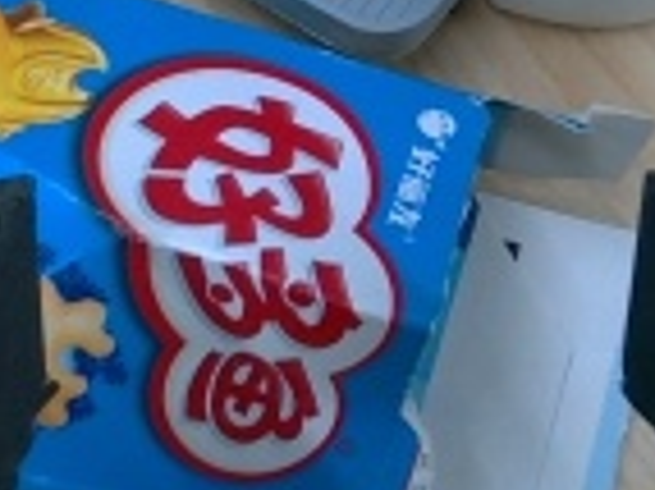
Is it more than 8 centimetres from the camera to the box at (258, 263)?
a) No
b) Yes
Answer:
b)
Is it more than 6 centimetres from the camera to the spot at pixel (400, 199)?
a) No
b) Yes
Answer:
b)
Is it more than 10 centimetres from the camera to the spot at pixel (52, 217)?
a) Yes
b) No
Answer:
a)
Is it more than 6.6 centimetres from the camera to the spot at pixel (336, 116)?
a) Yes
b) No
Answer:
a)
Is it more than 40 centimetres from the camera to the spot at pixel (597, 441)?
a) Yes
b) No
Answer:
b)
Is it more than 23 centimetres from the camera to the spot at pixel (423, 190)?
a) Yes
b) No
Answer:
b)
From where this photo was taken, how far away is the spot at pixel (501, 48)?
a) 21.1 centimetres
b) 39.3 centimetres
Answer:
a)
